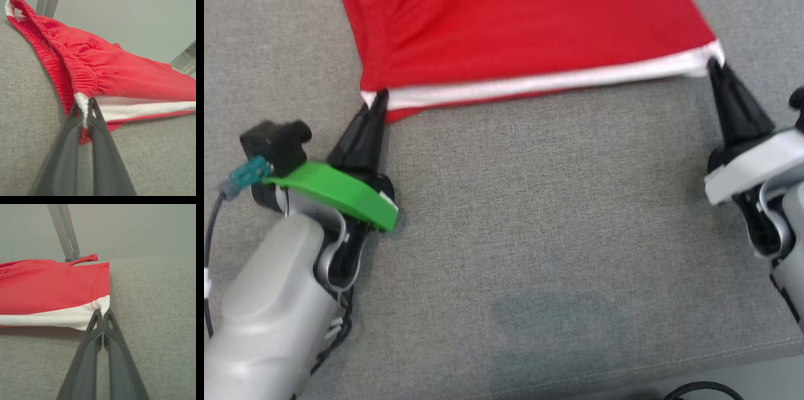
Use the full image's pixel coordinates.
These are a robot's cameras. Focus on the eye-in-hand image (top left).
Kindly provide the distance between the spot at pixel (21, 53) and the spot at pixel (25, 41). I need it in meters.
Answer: about 0.023 m
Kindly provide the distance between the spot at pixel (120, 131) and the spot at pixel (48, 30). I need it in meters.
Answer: about 0.136 m
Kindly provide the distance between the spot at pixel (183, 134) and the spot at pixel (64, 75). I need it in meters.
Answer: about 0.161 m
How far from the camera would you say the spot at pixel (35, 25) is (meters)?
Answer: about 0.142 m
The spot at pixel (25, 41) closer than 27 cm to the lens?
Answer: yes
